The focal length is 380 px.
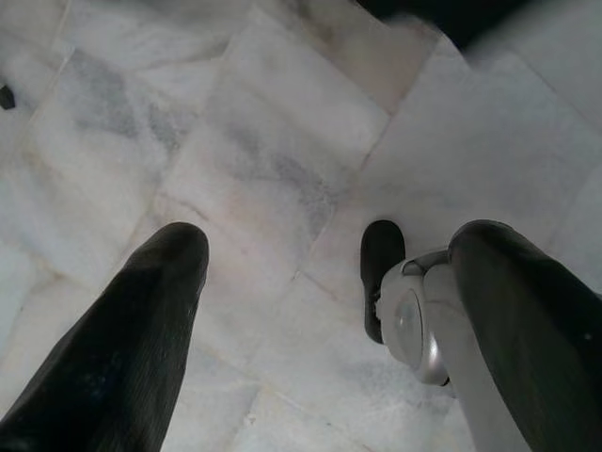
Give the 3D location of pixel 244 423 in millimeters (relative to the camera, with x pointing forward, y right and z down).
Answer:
(624, -94, 328)

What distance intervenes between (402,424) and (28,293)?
66.7 centimetres

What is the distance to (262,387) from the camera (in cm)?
62.3

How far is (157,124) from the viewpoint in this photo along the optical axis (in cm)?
64.3

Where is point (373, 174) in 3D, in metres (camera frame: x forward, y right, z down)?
(0.622, 0.119, -0.081)

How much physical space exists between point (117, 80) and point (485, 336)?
0.722 m

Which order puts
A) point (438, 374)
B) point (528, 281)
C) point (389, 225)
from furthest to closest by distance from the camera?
point (389, 225)
point (438, 374)
point (528, 281)

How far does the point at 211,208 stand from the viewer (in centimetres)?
63.4

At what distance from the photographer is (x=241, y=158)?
0.633 m

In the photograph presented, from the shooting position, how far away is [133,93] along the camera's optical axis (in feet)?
2.125

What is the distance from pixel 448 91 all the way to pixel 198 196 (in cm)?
44.7

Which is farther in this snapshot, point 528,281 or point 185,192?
point 185,192

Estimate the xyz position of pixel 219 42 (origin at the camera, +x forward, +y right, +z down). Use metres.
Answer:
(0.642, -0.137, -0.307)

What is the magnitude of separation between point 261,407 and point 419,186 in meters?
0.445

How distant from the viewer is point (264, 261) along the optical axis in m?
0.628

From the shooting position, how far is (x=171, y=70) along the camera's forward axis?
64.5 centimetres

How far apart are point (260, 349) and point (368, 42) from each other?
53.7cm

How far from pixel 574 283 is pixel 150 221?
64.6cm

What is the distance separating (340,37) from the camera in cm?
63.1

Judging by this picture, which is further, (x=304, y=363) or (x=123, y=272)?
(x=304, y=363)

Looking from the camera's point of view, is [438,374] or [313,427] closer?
[438,374]

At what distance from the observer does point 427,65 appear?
0.623 m

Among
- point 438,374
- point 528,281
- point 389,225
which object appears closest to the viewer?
point 528,281
